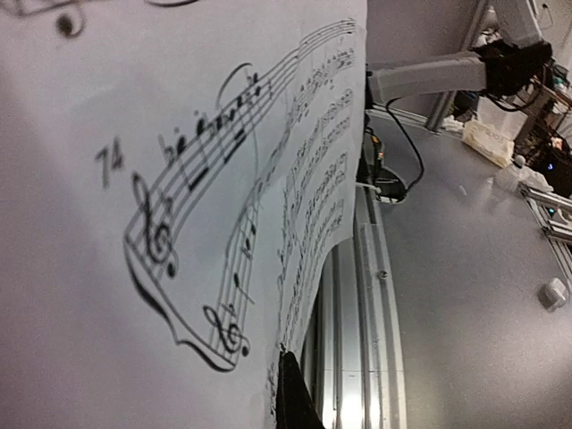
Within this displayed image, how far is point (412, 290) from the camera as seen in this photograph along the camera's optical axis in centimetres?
35.0

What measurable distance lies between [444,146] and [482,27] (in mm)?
305

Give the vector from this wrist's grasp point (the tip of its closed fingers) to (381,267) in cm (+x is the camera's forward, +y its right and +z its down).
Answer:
(27.1, 13.0, 2.0)

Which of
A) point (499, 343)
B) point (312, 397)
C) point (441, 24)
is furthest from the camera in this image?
point (441, 24)

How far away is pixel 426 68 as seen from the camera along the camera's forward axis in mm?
388

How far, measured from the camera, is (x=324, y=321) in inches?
12.14

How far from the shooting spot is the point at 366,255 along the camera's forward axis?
1.232 ft

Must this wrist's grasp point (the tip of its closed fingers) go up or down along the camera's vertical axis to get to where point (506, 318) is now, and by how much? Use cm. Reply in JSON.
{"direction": "down", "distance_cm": 10.2}

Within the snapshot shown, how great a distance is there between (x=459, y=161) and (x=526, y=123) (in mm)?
2442

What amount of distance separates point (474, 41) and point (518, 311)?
0.571m

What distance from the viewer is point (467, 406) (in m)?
0.245

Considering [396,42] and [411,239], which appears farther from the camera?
[396,42]

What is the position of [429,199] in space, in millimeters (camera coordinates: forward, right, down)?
(483, 262, -17)

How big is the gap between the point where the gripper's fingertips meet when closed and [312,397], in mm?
208

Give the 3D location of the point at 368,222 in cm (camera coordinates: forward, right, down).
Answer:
(41.7, 12.8, 1.9)

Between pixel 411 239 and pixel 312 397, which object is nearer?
pixel 312 397

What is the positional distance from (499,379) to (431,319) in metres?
0.129

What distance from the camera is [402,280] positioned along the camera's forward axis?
359 millimetres

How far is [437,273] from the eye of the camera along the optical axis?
0.373 metres

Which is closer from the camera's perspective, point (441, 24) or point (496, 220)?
point (496, 220)

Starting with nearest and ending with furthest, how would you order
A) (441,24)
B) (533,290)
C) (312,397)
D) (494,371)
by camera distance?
(312,397)
(494,371)
(533,290)
(441,24)

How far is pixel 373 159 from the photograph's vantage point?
50.8 cm

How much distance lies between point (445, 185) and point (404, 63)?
246 millimetres

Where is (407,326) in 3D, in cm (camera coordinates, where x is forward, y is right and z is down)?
(31.3, 15.1, 13.5)

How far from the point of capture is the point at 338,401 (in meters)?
0.247

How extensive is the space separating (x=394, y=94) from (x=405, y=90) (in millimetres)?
18
